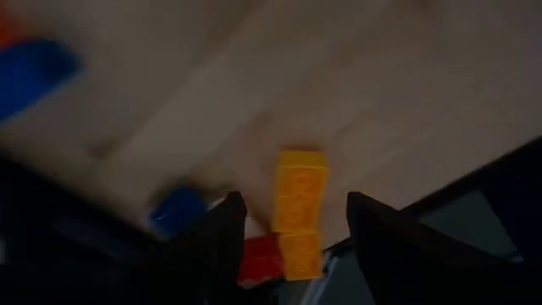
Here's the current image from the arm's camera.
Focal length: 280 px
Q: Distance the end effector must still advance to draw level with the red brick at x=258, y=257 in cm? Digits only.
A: 9.6
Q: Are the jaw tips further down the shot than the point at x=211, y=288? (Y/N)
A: N
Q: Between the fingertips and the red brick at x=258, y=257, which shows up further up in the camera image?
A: the fingertips
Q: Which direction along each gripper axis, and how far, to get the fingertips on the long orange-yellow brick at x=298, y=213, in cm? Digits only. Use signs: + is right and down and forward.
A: (+0.9, +5.6, +8.2)
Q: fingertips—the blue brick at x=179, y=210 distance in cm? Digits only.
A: 13.0
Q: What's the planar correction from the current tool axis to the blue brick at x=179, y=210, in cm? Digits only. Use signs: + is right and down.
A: (-8.2, +5.5)
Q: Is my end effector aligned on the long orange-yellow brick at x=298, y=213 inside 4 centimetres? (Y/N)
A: N
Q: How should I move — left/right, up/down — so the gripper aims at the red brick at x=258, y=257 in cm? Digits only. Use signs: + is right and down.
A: (-2.3, +10.9)
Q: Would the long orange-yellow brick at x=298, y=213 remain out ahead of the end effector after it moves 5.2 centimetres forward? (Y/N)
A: Y
